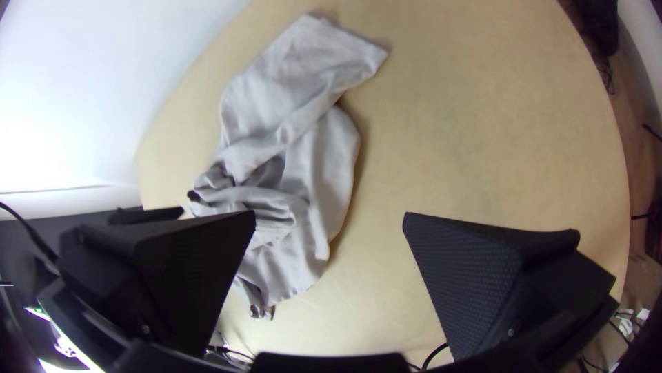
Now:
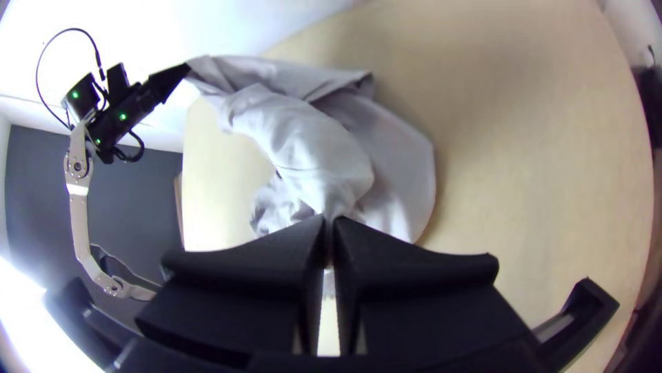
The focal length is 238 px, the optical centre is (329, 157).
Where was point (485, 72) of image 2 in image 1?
[354, 34]
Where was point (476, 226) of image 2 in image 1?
[387, 187]
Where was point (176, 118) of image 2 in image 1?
[128, 173]
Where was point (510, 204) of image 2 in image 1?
[416, 154]
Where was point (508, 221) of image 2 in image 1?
[420, 172]
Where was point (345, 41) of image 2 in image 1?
[233, 55]
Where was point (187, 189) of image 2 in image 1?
hidden
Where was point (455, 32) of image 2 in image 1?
[321, 10]
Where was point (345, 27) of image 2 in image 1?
[231, 42]
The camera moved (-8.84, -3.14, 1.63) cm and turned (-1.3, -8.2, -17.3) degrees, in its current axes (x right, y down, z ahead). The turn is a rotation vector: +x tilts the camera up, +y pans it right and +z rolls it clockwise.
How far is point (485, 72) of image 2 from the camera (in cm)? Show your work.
In image 1: (354, 34)
Lens distortion: too large to triangulate
Depth ≈ 25.1 cm
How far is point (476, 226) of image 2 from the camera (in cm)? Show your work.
In image 1: (387, 187)
Lens distortion: too large to triangulate
Depth ≈ 24.1 cm
